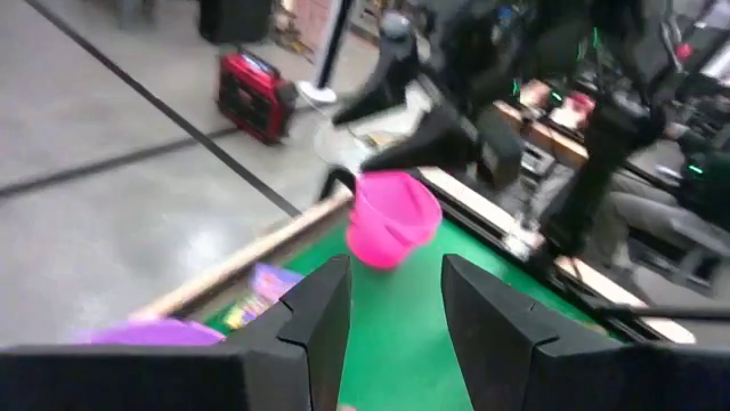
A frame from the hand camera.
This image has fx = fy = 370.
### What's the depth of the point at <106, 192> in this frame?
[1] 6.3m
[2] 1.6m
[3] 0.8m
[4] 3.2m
2

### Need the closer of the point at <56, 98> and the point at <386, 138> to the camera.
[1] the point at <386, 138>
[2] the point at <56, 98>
2

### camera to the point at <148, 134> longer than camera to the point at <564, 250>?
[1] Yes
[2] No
1

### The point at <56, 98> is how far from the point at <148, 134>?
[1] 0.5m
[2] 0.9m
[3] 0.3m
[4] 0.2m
1

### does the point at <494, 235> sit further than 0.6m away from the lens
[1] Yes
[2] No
1

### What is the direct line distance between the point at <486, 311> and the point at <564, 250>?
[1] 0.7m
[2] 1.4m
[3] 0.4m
1

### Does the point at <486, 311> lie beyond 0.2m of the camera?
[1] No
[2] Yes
1

